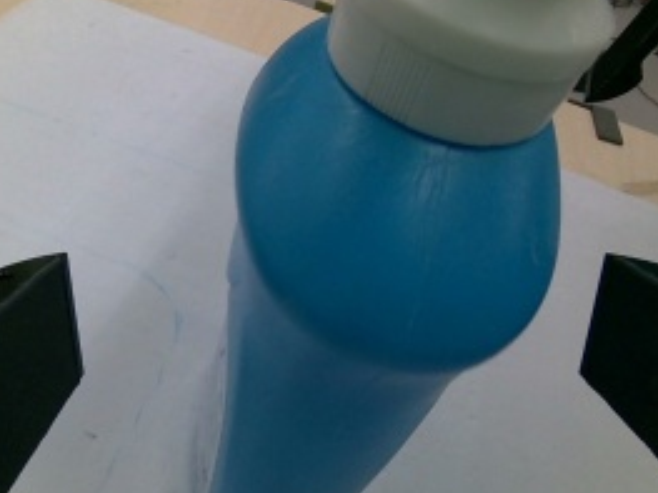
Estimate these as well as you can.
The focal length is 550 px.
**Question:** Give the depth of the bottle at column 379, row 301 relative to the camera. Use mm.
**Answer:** approximately 71 millimetres

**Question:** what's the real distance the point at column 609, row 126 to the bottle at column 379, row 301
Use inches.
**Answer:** approximately 17.8 inches

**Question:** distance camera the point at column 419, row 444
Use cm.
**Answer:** approximately 23.1 centimetres

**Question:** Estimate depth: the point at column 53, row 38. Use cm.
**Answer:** approximately 33.6 centimetres

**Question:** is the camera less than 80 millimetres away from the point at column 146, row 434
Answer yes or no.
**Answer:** no

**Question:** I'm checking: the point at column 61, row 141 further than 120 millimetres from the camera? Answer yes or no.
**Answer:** yes

